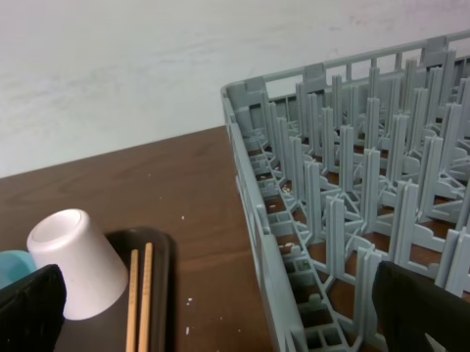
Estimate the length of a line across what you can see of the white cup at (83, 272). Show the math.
Real size ≈ 10.1 cm
Endpoints: (52, 214), (104, 309)
Size in pixels = sqrt((104 - 52)^2 + (309 - 214)^2) = 108 px
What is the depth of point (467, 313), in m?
0.064
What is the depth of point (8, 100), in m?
0.556
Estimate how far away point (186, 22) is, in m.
0.523
